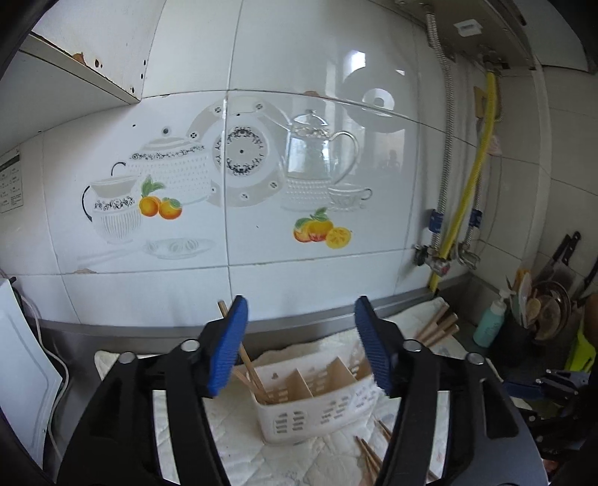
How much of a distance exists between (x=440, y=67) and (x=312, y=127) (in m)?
0.353

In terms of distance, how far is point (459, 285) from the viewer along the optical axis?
0.521 m

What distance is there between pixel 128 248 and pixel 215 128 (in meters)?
0.213

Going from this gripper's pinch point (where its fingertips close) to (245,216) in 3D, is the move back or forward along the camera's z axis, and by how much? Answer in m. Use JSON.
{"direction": "forward", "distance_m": 0.183}

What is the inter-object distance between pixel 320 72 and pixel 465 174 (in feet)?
1.325

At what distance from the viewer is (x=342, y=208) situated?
1.171 ft

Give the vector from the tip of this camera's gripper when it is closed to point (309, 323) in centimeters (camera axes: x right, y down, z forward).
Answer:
(1.4, 11.0, 25.8)

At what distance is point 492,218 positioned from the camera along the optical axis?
0.477 metres

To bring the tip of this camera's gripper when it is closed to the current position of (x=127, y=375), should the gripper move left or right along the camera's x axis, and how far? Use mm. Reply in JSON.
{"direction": "left", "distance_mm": 60}

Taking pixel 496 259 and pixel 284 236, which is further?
pixel 496 259

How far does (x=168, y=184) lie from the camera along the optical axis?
263mm

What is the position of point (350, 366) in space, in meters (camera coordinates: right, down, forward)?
(0.075, 0.192, 0.312)

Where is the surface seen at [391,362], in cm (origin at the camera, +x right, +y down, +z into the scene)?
(3.3, 4.4, 7.2)

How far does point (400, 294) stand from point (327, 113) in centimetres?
39.5

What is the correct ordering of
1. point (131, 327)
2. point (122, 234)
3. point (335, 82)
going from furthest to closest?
point (131, 327)
point (335, 82)
point (122, 234)

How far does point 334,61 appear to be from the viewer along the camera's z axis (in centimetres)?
26.9

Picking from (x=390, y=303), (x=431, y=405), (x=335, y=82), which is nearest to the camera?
(x=431, y=405)

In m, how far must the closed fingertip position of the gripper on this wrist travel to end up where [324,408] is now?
0.197

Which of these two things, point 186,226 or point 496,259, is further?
point 496,259

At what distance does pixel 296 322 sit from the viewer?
1.270 feet

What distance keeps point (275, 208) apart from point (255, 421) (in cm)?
34.2

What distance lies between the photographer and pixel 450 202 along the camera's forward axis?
43.5 centimetres

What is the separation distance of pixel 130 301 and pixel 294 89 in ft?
1.361

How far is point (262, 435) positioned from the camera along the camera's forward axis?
253 millimetres

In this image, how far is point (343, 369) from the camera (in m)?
0.280

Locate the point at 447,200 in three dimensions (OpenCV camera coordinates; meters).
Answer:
(0.323, -0.092, 0.430)

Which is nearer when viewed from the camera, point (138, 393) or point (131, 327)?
point (138, 393)
